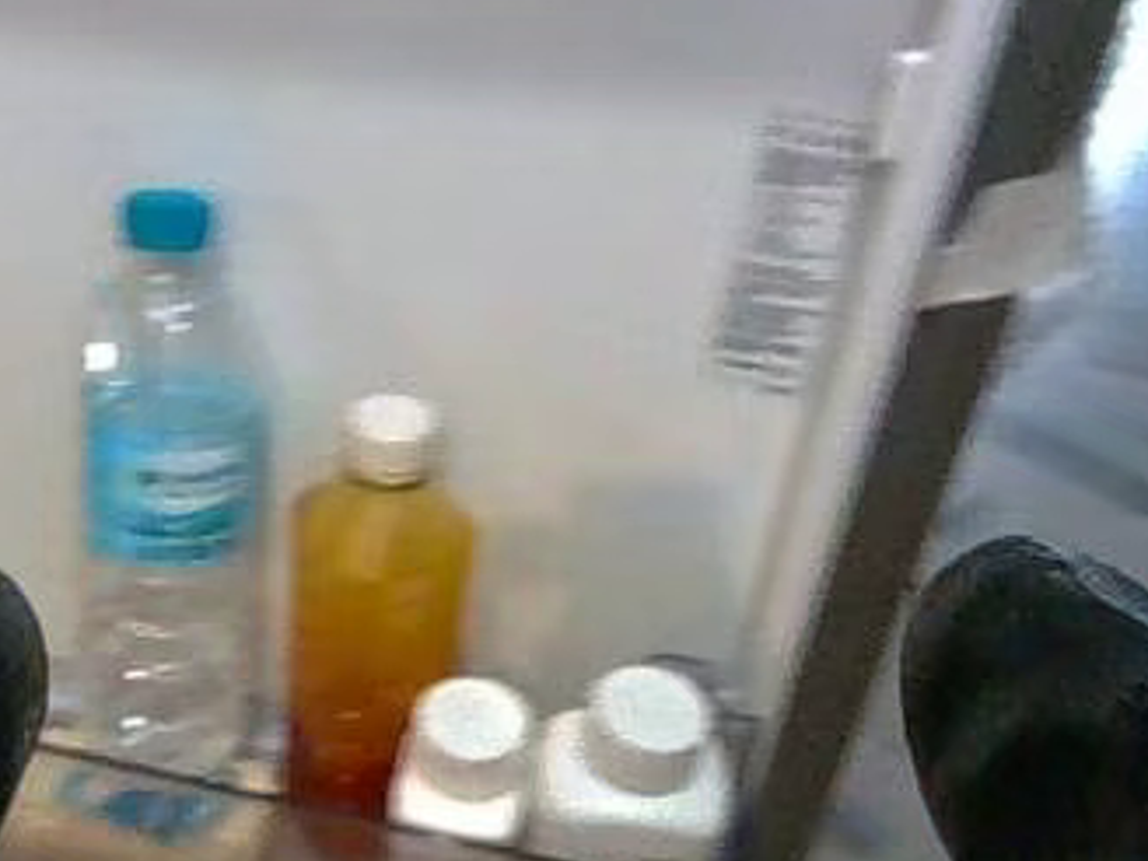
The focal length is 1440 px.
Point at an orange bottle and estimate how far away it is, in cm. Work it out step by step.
Position in the image: (372, 607)
Opposite edges: (288, 607), (467, 607)
Size in the image = 467 - 288 = 179 px
True size: about 6.3 cm
Distance from the camera = focal length * true size / size in the image = 1440 * 6.3 / 179 = 50.7 cm
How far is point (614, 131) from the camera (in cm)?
44.0
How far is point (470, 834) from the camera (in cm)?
48.5
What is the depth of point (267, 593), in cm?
53.2
